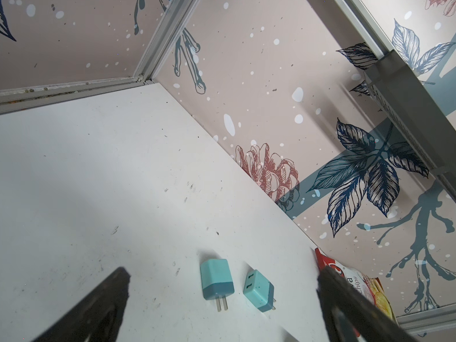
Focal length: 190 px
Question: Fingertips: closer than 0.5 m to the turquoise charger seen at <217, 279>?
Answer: Yep

